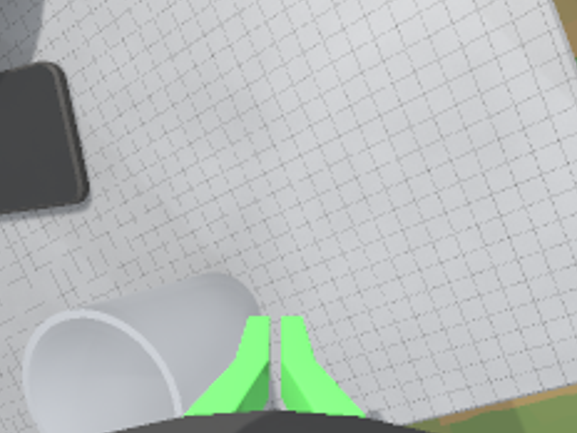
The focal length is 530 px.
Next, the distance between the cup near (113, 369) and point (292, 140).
12.7 centimetres.
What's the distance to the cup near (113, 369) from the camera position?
22.4 centimetres.
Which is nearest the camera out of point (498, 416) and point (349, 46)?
Point (349, 46).
